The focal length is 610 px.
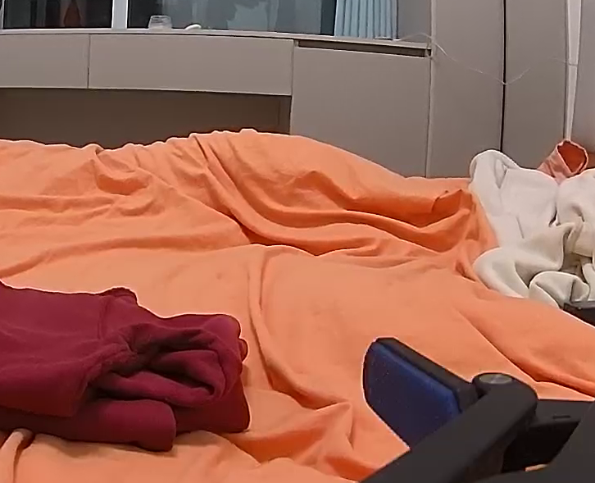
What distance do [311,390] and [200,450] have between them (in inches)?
5.15

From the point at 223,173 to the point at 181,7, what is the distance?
6.495 feet

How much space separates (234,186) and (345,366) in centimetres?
59.5

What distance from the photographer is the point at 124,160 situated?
106.5 cm

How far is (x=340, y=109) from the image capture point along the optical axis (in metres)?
1.981

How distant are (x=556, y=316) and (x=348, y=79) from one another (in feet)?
5.112

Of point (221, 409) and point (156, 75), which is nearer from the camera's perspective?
point (221, 409)

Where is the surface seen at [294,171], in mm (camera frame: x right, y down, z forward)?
(-4, -115, 1013)

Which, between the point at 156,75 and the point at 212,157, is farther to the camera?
the point at 156,75

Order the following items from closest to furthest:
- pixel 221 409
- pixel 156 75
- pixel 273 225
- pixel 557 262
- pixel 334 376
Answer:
1. pixel 221 409
2. pixel 334 376
3. pixel 557 262
4. pixel 273 225
5. pixel 156 75

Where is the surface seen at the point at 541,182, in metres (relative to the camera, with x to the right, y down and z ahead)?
(0.453, -0.099, 1.055)

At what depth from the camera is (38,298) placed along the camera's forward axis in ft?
1.634

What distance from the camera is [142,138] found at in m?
2.073

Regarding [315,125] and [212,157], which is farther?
[315,125]

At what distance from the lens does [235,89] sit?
6.362ft

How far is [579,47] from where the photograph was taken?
4.921ft

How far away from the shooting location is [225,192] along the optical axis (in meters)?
1.024

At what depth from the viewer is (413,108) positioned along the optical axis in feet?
6.565

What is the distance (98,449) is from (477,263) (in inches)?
21.74

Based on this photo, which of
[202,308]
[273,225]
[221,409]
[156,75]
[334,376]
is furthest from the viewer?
[156,75]

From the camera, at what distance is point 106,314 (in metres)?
0.479

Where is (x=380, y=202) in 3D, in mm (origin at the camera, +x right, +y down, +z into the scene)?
(133, -59, 963)

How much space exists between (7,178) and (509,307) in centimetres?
94.9
